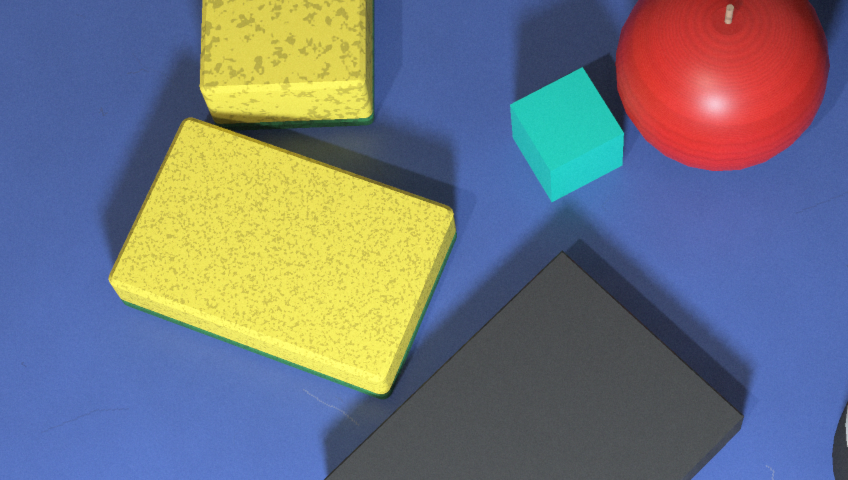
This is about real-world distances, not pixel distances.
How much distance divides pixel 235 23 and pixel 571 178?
0.14 m

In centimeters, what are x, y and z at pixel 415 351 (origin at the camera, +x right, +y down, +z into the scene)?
(-0.3, 4.1, 73.3)

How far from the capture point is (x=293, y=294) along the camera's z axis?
0.72 meters

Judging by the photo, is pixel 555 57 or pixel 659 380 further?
pixel 555 57

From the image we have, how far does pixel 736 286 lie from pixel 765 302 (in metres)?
0.01

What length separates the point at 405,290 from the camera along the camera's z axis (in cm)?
71.4

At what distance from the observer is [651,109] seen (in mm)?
705

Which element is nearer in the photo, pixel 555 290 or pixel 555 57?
pixel 555 290

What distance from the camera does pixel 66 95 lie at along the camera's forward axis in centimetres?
78.1

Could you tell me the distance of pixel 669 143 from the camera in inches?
27.99

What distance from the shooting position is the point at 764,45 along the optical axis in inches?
27.16

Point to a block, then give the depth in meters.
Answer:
[567, 134], 0.725 meters

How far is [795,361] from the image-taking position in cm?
72.0

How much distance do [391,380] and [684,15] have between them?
0.17 m

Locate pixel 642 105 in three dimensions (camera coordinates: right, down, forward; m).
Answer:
(0.078, -0.048, 0.708)

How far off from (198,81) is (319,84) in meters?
0.07

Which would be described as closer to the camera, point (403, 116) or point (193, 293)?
point (193, 293)

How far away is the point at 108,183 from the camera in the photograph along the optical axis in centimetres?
76.6
